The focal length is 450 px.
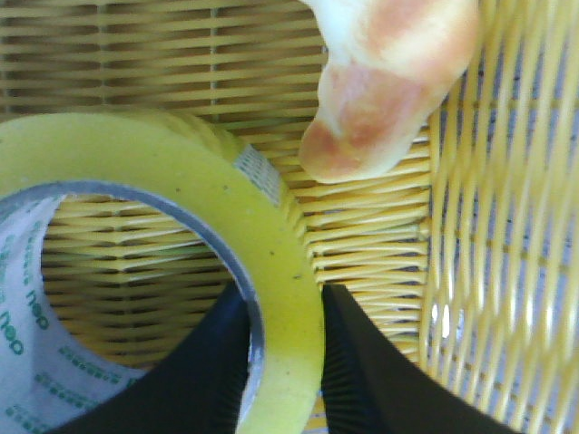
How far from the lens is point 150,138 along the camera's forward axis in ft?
0.30

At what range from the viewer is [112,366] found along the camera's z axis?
15.9 cm

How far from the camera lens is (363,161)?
0.429 ft

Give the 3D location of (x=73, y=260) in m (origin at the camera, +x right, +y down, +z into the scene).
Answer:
(-0.075, 0.015, 0.156)

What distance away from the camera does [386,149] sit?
0.13m

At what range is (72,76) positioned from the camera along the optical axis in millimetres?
140

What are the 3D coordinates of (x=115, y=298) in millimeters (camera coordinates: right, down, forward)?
(-62, 29, 160)

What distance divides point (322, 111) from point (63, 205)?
0.09m

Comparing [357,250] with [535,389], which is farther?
[357,250]

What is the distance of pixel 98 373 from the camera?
15.5cm

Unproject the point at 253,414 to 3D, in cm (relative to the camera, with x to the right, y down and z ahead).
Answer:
(-0.9, 4.8, 11.0)

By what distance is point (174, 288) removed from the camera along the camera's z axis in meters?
0.16

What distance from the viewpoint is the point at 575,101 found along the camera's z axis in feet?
0.36

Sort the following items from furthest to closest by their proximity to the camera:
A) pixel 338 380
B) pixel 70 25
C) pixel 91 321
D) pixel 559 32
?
1. pixel 91 321
2. pixel 70 25
3. pixel 559 32
4. pixel 338 380

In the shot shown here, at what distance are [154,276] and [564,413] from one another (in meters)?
0.13

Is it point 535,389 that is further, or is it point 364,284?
point 364,284

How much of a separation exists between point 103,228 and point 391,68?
0.348ft

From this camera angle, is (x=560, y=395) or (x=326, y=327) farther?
(x=560, y=395)

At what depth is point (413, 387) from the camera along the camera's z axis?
0.07m

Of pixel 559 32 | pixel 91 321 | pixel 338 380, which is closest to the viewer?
pixel 338 380

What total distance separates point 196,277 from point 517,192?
0.11 m

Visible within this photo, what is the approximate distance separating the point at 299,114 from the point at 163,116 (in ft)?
0.16
